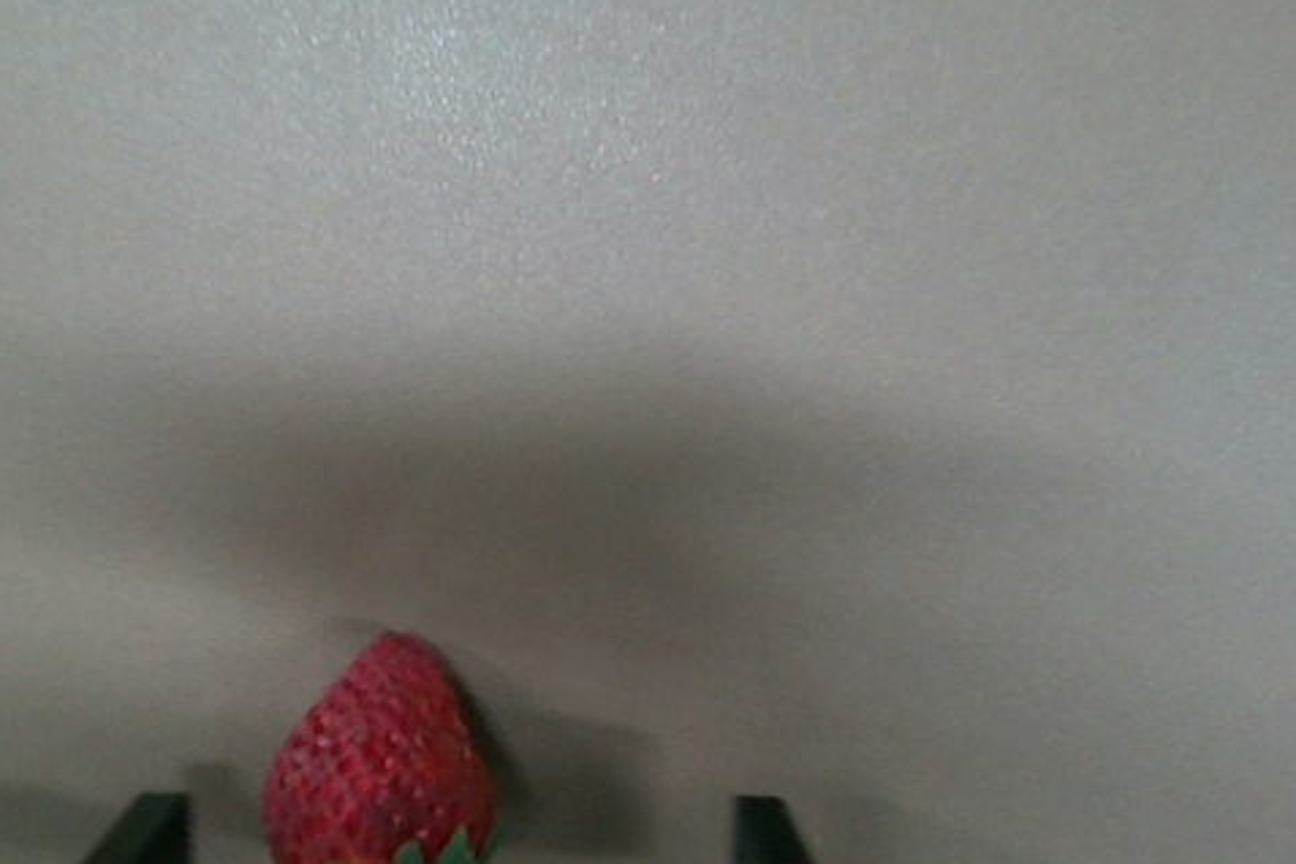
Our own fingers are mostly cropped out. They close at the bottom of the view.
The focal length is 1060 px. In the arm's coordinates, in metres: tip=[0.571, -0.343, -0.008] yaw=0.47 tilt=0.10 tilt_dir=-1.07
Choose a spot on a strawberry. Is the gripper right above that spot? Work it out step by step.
Strawberry: at (379, 789)
Where the gripper would land: (461, 831)
Gap right in the image ≈ -0.009 m
Gap up in the image ≈ 0.022 m
Image right, in the arm's axes = (cos(yaw), sin(yaw)) = (cos(0.47), sin(0.47)) = (0.892, 0.453)
Image up, in the arm's axes = (-sin(yaw), cos(yaw)) = (-0.453, 0.892)
Move = gap right × image right + gap up × image up = -0.009 × (0.892, 0.453) + 0.022 × (-0.453, 0.892) = (-0.018, 0.016) m
New position = tip + move = (0.571, -0.343) + (-0.018, 0.016) = (0.553, -0.327) m
Distance to move = √((-0.018)² + 0.016²) = 0.024 m
Lined up (within 0.02 m)? 0.024 ≥ 0.02, so no
